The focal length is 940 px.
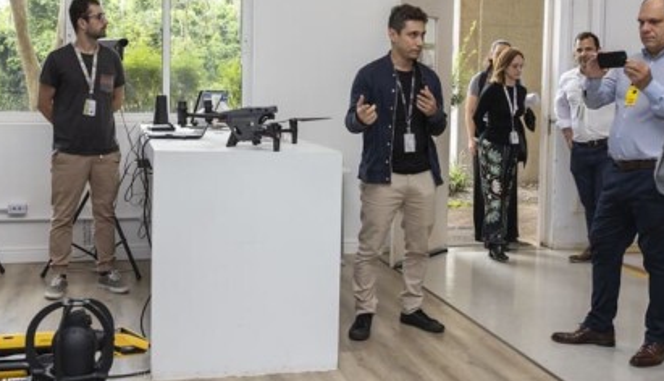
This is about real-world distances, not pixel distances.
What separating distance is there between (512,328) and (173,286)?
200 cm

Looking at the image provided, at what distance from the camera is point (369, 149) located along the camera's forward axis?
15.8 feet

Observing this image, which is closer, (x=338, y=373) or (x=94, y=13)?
(x=338, y=373)

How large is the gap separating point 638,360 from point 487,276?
219 cm

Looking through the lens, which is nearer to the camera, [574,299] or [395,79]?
[395,79]

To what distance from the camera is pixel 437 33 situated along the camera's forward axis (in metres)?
7.10

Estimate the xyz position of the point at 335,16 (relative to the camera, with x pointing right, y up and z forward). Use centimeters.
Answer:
(2, 133, 723)

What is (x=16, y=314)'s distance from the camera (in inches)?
205

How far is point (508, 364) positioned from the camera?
4437 millimetres

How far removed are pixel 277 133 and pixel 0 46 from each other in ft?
11.5

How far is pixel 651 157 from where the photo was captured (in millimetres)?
4197

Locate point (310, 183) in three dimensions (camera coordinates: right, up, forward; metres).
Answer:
(-0.09, 0.03, 4.18)

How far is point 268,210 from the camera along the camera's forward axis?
4130mm

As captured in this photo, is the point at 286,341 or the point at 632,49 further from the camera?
the point at 632,49

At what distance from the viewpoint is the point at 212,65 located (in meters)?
7.17

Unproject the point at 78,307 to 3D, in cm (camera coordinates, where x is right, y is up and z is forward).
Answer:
(-71, -33, 261)

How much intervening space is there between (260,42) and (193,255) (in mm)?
3342

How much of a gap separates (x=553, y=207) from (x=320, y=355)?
4.08m

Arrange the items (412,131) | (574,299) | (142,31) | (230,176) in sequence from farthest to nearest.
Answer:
1. (142,31)
2. (574,299)
3. (412,131)
4. (230,176)

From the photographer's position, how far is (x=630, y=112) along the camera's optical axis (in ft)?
13.9

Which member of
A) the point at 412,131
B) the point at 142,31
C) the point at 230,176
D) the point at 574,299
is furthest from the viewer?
the point at 142,31

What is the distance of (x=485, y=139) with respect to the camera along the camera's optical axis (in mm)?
7276

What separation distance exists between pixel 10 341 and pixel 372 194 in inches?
74.8
